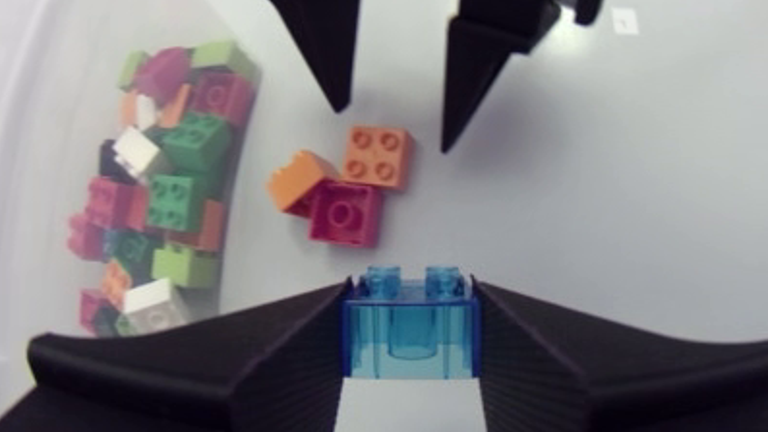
A grasp on the orange brick located at (378, 148) requires a jaw opening of about 34 millimeters.
Between the orange brick located at (378, 148) and the translucent blue brick located at (409, 318), the nearer to the camera turns out to be the translucent blue brick.
